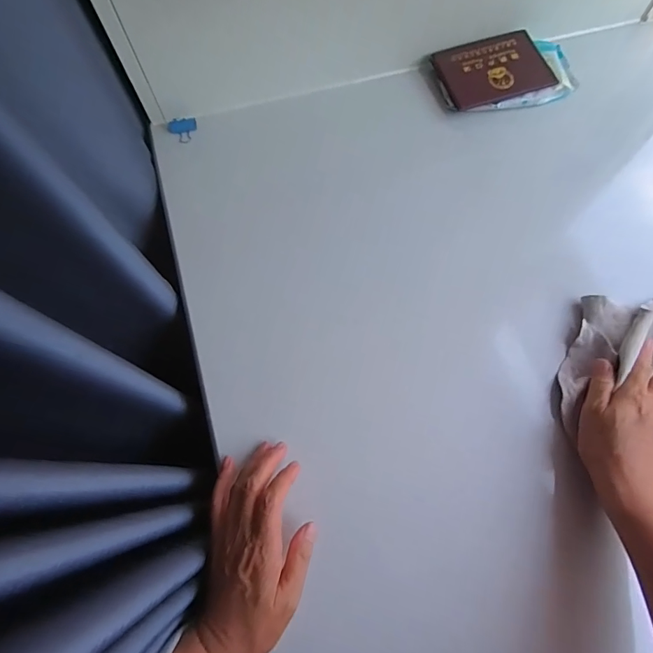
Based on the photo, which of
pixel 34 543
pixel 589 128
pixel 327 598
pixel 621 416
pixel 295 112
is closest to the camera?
pixel 34 543

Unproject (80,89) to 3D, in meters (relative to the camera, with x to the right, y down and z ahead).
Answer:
(-0.230, -0.222, 0.388)

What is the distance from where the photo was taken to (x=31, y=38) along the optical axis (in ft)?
1.091

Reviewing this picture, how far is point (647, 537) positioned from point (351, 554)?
0.375 m

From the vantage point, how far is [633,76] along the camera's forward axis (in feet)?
2.329

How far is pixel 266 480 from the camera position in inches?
13.68

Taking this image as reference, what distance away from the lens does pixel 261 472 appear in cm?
35.0

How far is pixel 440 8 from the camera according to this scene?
0.583m

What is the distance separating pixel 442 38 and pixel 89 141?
1.711ft

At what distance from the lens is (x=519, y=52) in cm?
56.0

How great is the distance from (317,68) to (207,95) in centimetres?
17.4

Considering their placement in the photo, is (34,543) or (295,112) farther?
(295,112)

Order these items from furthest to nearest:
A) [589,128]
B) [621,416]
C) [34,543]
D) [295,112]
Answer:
[589,128] → [295,112] → [621,416] → [34,543]

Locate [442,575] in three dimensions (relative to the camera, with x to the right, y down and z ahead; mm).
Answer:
(152, 324, 522)

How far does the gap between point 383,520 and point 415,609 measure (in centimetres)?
11.0

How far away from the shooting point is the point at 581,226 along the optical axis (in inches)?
40.45

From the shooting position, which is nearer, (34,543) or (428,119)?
(34,543)

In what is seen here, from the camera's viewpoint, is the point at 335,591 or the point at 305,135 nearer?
the point at 335,591

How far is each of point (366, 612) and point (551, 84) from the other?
29.67 inches

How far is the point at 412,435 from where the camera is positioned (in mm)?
606

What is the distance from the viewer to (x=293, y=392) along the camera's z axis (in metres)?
0.637

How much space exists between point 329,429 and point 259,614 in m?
0.334

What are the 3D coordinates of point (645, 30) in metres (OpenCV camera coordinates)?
(0.517, -0.478, 0.639)
